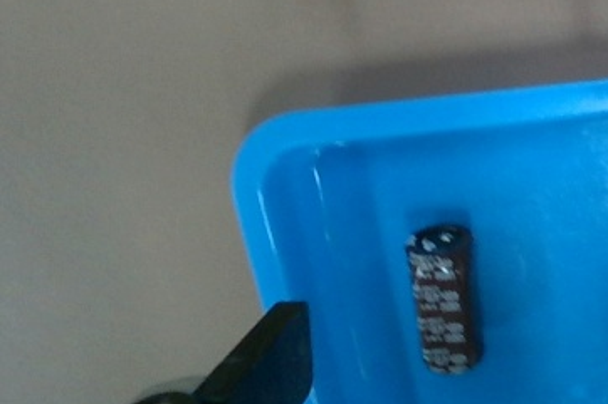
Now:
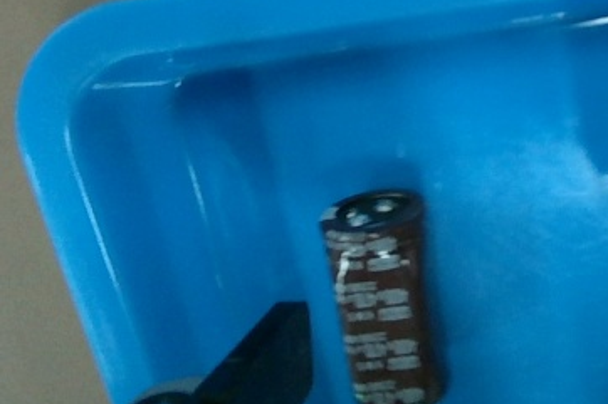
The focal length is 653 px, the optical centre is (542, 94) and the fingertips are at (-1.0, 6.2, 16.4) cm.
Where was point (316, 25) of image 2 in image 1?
[410, 133]
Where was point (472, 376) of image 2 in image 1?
[500, 350]
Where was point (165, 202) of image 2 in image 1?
[308, 227]
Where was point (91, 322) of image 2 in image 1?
[263, 299]
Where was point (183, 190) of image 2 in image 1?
[319, 219]
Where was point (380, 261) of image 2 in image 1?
[442, 273]
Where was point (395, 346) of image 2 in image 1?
[450, 327]
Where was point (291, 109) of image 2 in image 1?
[388, 171]
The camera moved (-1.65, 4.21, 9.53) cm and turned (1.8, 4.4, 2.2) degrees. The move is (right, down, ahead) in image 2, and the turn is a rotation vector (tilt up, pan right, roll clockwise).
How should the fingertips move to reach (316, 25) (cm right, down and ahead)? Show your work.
Match in image 1: (410, 133)
Lens distortion: small
With the camera's turn undone = (410, 133) rotated by (-1.8, -4.4, -2.2) degrees = (359, 161)
Parallax in y = 161 − 25 = 136 px
Pixels from centre = 161 − 94 = 67 px
Depth = (focal length × move down − pixels from centre × move ahead) ÷ parallax = (653 × 4.21 − 67 × 9.53) ÷ 136 = (2749.13 − 638.51) ÷ 136 = 2110.62 ÷ 136 = 15.5 cm
Right of the camera = (x − centre x) × depth ÷ focal length = (316 − 542) × 15.5 ÷ 653 = -5.4 cm
Down from the camera = (y − centre y) × depth ÷ focal length = (25 − 94) × 15.5 ÷ 653 = -1.6 cm
Offset = (right, down, depth) − fingertips = (-5.4, -1.6, 15.5) − (-1.0, 6.2, 16.4) = (-4.4, -7.8, -0.9) cm
Between the fingers? no
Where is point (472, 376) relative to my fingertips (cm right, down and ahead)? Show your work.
Match in image 1: (500, 350)
Lens distortion: small
With the camera's turn undone = (500, 350) rotated by (-1.8, -4.4, -2.2) degrees = (459, 378)
Parallax in x = 459 − 472 = -13 px
Pixels from centre = 459 − 542 = -83 px
Depth = (focal length × move right − pixels from centre × move ahead) ÷ parallax = (653 × (-1.65) − (-83) × 9.53) ÷ (-13) = (-1077.45 − (-790.99)) ÷ (-13) = -286.46 ÷ (-13) = 22.0 cm
Right of the camera = (x − centre x) × depth ÷ focal length = (472 − 542) × 22.0 ÷ 653 = -2.4 cm
Down from the camera = (y − centre y) × depth ÷ focal length = (376 − 94) × 22.0 ÷ 653 = 9.5 cm
Offset = (right, down, depth) − fingertips = (-2.4, 9.5, 22.0) − (-1.0, 6.2, 16.4) = (-1.4, 3.3, 5.6) cm
Between the fingers? no
